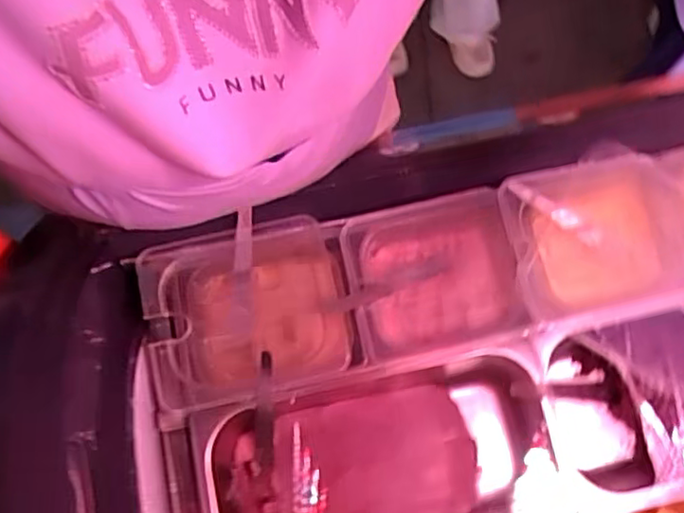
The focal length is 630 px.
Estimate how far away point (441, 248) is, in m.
0.620
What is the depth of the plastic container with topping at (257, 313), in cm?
63.1
